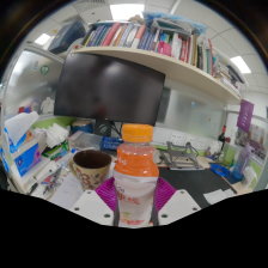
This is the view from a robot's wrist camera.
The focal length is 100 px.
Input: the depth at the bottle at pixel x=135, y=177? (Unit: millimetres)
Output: ~98 mm
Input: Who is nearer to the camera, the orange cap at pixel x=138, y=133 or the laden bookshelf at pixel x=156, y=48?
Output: The orange cap
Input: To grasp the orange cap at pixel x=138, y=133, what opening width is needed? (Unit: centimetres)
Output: ~1.7 cm
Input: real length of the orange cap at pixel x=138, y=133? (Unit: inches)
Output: ~1.2 in
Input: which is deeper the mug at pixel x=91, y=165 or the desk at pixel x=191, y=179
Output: The desk
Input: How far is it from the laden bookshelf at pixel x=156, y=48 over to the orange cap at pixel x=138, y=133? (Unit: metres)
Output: ~0.509 m
